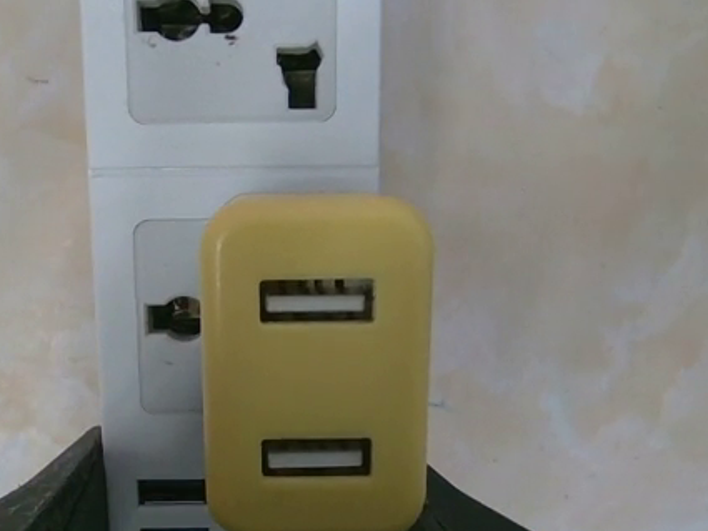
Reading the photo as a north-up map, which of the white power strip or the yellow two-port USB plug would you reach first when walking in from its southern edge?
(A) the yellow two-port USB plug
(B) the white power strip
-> A
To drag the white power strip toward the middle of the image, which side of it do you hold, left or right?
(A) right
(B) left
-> A
